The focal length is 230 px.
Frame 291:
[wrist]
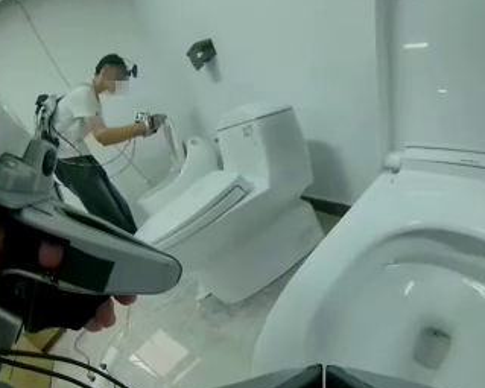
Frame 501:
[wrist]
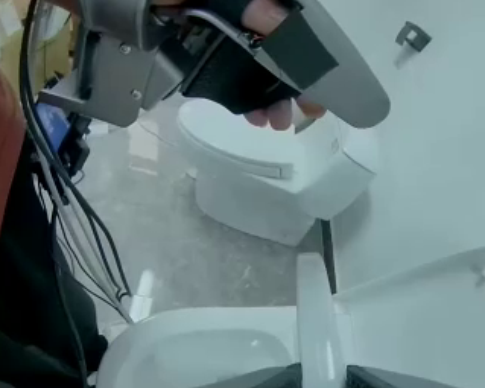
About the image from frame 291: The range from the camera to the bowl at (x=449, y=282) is 10.7 inches.
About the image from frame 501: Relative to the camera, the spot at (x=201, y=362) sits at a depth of 20.6 inches.
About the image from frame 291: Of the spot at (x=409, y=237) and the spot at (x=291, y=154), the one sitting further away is the spot at (x=291, y=154).
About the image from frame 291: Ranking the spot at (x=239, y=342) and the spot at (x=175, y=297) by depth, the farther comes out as the spot at (x=175, y=297).
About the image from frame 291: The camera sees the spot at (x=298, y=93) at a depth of 37.6 inches.
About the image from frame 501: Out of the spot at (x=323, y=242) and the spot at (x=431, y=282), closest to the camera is the spot at (x=431, y=282).
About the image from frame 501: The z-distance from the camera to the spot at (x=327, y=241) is 45.4 inches.
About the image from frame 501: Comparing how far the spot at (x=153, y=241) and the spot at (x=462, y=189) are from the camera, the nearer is the spot at (x=462, y=189).
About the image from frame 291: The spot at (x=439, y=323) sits 11.1 inches from the camera.
